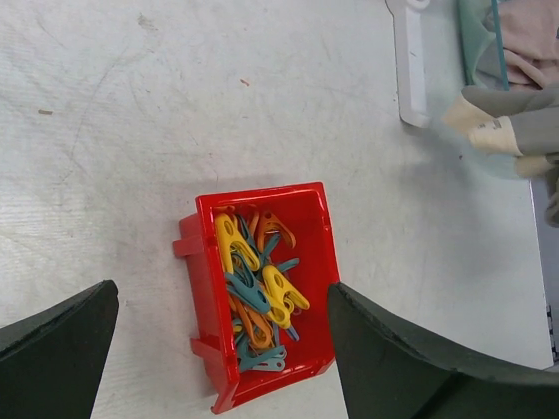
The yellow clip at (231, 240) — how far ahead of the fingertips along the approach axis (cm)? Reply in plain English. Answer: Ignoring sideways offset, the yellow clip at (231, 240) is ahead of the fingertips along the gripper's axis by 13.3 centimeters.
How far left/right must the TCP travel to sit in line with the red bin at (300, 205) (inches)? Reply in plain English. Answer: Centering the tool tip on the red bin at (300, 205) calls for a sideways translation of 2.3 inches to the right.
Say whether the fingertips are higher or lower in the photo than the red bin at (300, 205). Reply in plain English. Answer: The fingertips are lower in the photo.
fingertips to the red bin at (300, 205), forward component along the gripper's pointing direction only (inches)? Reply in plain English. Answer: Along the gripper's pointing direction, the red bin at (300, 205) lies ahead of the fingertips by 6.6 inches.
